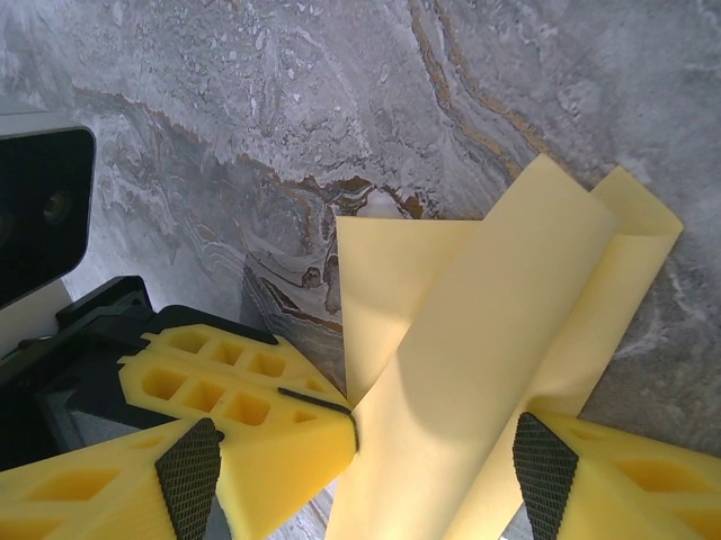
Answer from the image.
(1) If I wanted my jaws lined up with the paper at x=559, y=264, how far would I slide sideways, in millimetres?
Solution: 34 millimetres right.
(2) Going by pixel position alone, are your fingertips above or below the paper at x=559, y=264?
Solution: Below.
